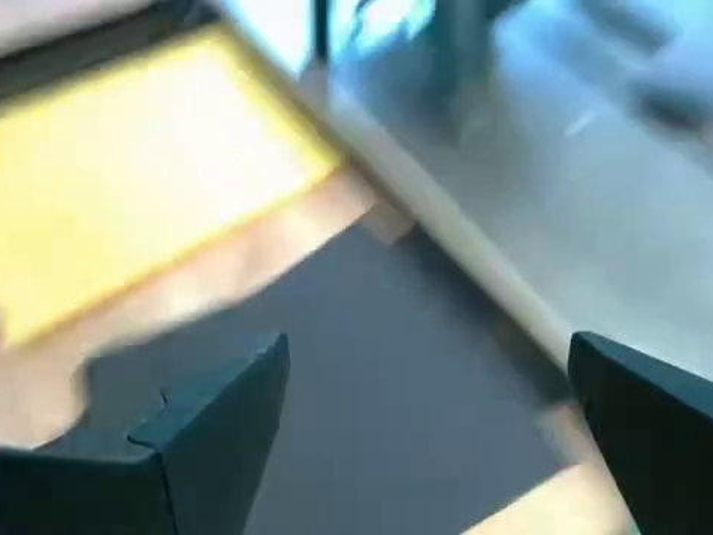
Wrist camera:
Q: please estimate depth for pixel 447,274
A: 423 millimetres
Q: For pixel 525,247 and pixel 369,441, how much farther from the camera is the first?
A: 92 millimetres
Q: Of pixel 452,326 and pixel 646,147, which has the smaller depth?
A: Pixel 452,326
